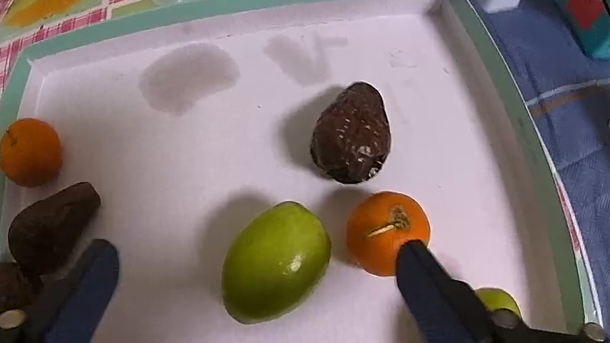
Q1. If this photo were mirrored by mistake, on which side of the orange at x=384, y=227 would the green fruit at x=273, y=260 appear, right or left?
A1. right

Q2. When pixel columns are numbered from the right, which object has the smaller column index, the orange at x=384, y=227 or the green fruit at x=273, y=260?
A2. the orange

